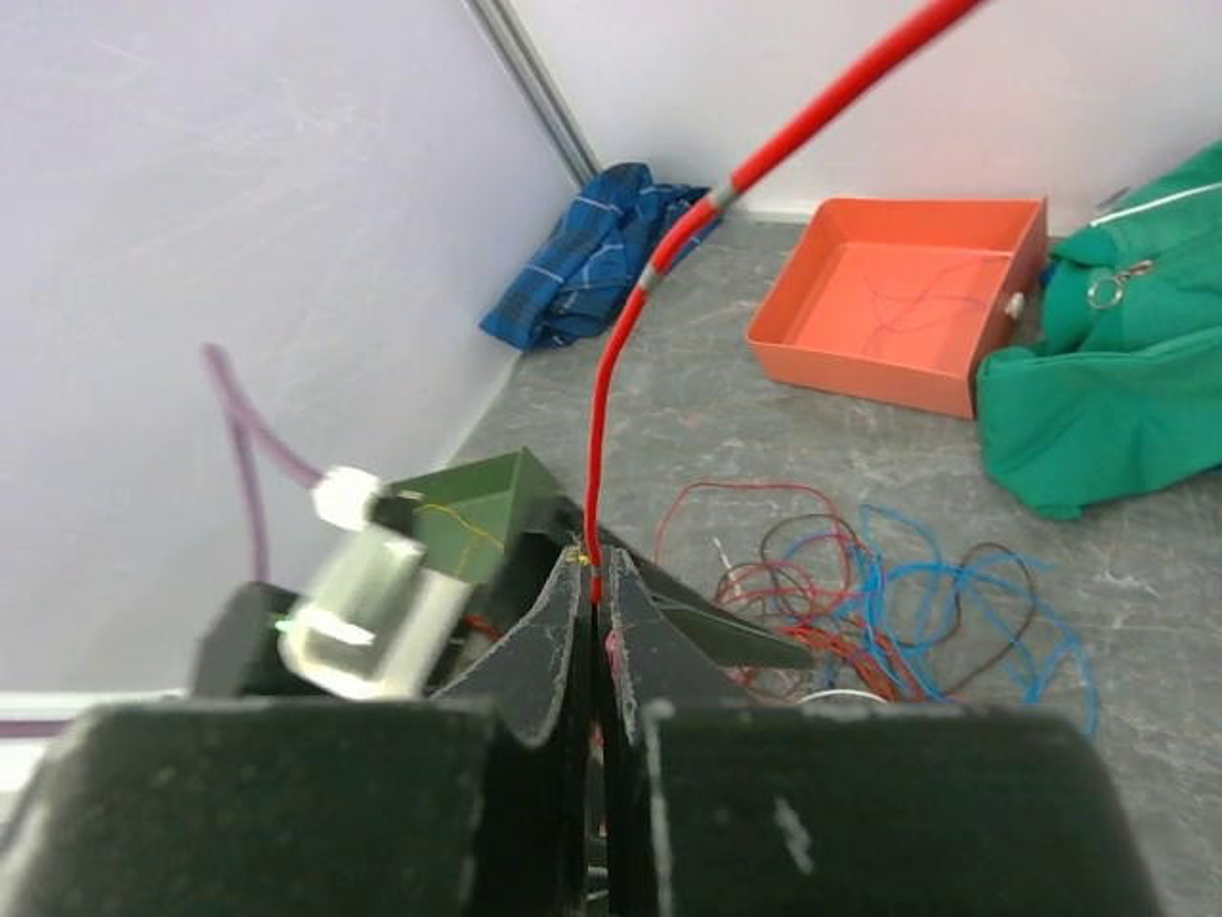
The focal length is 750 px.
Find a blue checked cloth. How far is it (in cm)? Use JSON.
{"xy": [569, 291], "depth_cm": 83.8}
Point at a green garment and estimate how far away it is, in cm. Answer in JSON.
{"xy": [1104, 411], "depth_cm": 48.5}
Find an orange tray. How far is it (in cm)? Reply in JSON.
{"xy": [884, 310], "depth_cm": 68.7}
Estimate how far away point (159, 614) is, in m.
0.74
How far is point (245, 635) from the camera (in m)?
0.30
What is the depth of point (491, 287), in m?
0.93
